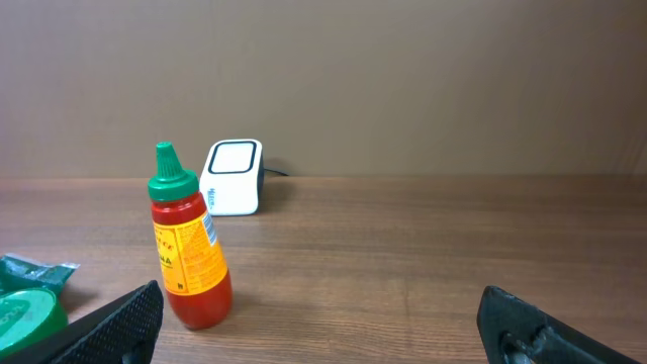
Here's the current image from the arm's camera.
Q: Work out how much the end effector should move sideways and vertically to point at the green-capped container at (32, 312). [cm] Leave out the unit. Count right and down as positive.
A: -21.1, 11.6
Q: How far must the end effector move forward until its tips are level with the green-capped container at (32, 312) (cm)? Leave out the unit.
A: 10.3
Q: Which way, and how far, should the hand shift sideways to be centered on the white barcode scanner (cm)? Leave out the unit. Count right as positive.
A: -13.8
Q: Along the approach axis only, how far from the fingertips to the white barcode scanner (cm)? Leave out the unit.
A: 39.1
